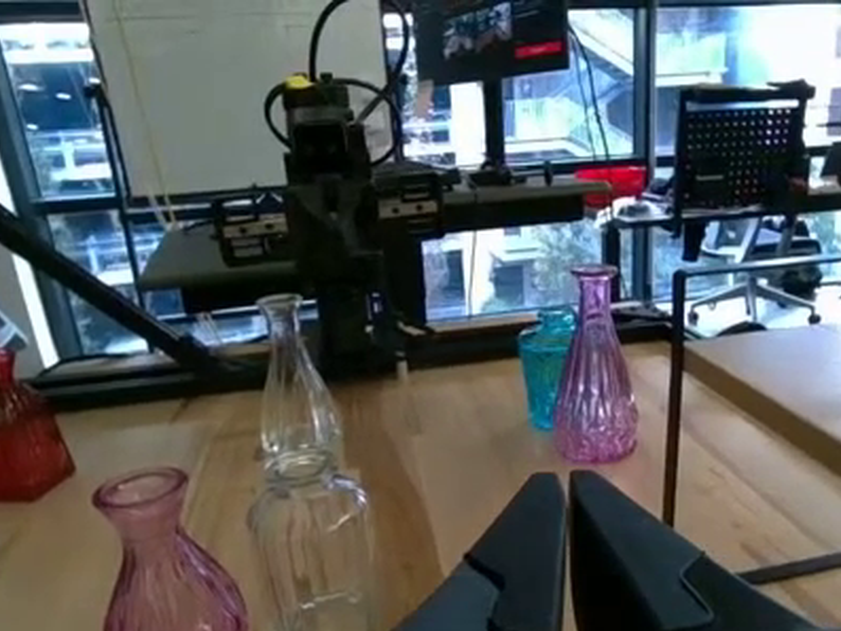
is the pink vase @ 176,604 on the gripper's right side
(Y/N) N
